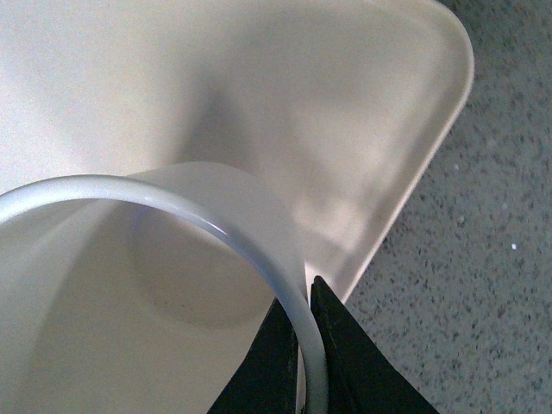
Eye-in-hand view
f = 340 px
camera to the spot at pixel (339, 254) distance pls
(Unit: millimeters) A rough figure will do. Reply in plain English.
About 184 mm from the camera.

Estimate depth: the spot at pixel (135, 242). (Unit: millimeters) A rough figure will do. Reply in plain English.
It's 164 mm away.

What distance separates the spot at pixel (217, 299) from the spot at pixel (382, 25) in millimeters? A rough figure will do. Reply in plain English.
The distance is about 161 mm.

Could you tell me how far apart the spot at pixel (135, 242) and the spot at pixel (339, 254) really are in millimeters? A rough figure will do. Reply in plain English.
They're about 103 mm apart.

